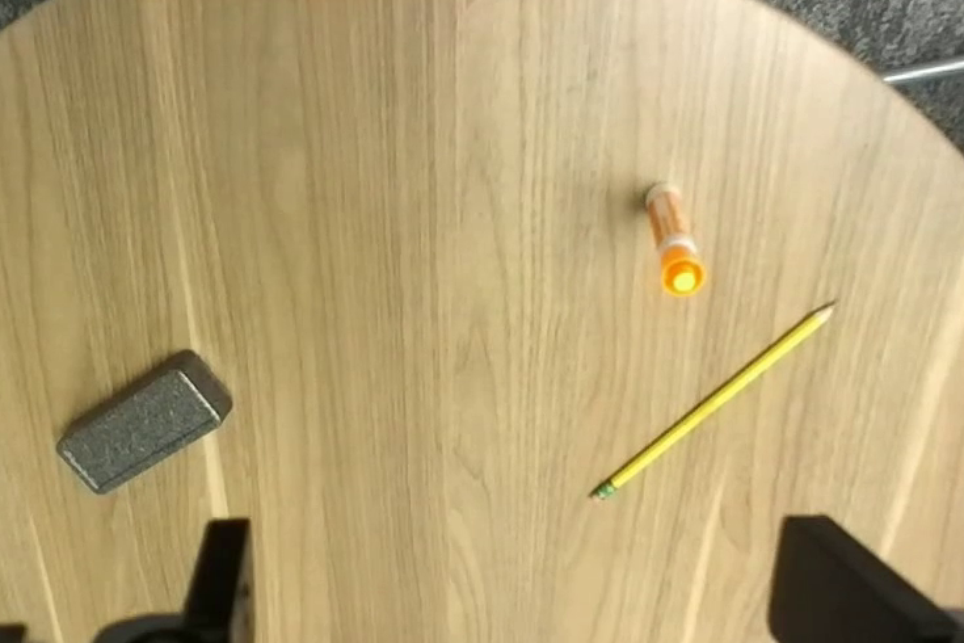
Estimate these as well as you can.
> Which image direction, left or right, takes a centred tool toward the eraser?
left
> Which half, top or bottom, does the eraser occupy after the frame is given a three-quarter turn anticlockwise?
top
